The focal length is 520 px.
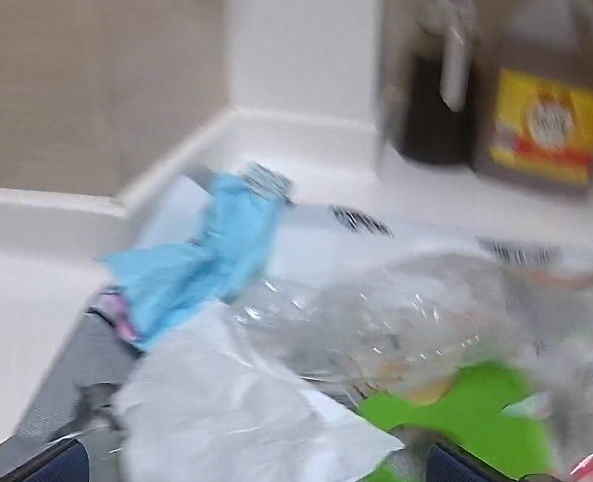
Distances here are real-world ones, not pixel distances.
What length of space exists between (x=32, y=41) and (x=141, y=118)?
0.328 feet

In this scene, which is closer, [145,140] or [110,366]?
[110,366]

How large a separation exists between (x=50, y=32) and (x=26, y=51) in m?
0.026

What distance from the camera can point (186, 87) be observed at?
420mm

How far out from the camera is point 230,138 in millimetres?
499

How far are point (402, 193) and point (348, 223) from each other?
0.098m

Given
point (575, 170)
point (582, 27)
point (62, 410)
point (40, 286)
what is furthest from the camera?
point (575, 170)

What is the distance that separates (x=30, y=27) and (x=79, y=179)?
11.7 centimetres

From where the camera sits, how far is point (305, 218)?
15.90 inches

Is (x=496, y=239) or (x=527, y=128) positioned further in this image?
(x=527, y=128)

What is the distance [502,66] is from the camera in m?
0.484

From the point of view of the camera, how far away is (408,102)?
566mm

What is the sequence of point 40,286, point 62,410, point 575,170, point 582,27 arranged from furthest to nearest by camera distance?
point 575,170 → point 582,27 → point 40,286 → point 62,410

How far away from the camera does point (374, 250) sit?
1.203 feet

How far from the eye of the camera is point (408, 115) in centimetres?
56.8

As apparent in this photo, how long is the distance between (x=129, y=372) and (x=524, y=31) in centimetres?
47.3

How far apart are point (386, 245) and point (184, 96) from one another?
20.7 centimetres

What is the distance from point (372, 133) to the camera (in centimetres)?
51.1

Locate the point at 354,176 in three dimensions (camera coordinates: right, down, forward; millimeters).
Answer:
(56, -63, 498)

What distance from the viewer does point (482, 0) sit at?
53.6 cm

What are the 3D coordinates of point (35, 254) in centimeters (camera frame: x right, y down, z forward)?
(-20.5, 0.6, 37.3)

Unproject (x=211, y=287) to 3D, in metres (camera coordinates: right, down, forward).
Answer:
(-0.043, 0.023, 0.264)
